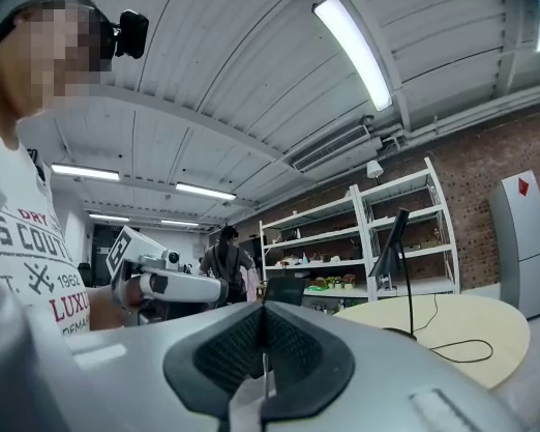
**Checking: how far is the point at (143, 147) from my camera right now? (Unit: m)**
1.89

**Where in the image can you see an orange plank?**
not in this picture

**From this vantage point, how far off is the point at (192, 240)? (Unit: m)**
5.64

**What distance separates the point at (310, 156) from the lamp at (388, 254)? (Unit: m)**
2.17

